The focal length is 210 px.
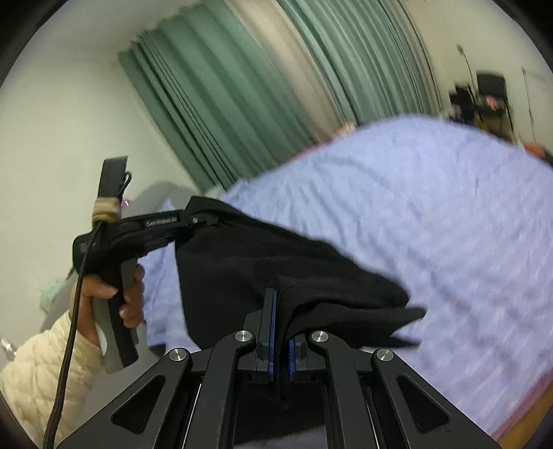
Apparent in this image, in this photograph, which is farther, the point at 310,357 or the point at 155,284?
the point at 155,284

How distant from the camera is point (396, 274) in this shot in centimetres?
45.7

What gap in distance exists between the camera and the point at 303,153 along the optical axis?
219.7 cm

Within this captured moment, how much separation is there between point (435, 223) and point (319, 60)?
206.9cm

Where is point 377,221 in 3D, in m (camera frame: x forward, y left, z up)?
(0.608, -0.302, 0.050)

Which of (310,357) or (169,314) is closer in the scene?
(310,357)

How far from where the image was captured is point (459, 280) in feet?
1.142

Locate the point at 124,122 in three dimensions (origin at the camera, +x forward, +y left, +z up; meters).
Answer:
(1.387, 1.449, 1.086)

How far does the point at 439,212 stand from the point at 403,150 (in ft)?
1.787

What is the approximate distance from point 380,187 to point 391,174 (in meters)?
0.103

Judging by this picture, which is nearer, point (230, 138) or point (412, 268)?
point (412, 268)

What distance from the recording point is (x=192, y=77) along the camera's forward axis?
5.170ft

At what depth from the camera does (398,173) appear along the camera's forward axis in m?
0.746

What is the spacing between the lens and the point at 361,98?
180.6cm

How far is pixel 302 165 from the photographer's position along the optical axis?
1.304 m

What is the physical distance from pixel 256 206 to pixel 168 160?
1.580 metres

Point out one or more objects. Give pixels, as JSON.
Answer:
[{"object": "black pants", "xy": [262, 262]}]

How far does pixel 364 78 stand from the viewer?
167.1 cm
